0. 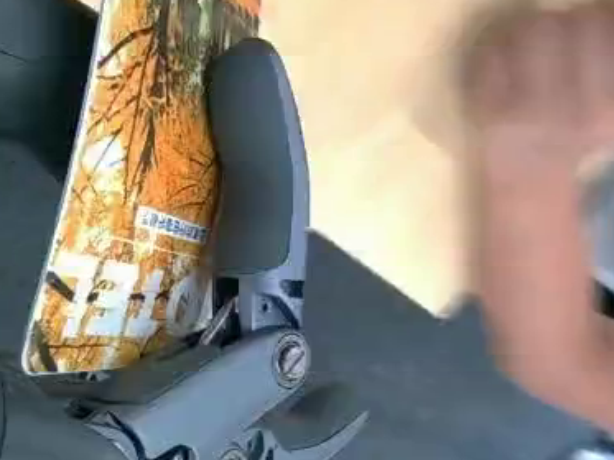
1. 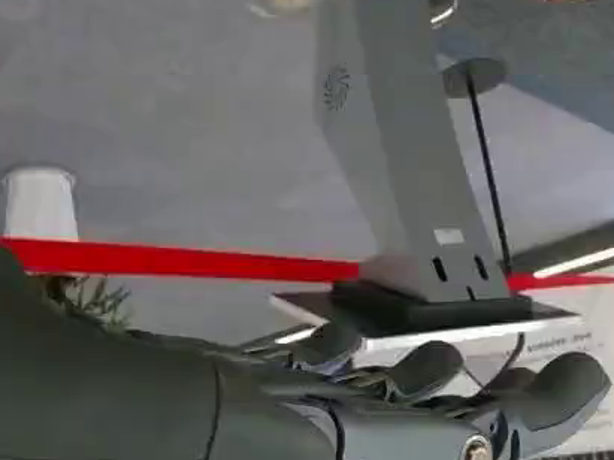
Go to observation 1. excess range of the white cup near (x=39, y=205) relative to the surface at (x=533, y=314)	165.5 centimeters
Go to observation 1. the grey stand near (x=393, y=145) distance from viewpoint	117.4 centimeters
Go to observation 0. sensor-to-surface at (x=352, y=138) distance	41.4 centimeters
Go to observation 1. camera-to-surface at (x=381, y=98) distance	120.2 centimeters
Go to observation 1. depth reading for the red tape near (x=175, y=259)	114.8 centimeters
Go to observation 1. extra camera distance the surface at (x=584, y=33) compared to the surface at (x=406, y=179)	101.2 centimeters
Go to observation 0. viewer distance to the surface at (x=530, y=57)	38.6 centimeters
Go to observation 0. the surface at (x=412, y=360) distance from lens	221.4 centimeters
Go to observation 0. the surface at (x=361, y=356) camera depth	205.2 centimeters
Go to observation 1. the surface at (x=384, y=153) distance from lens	115.8 centimeters
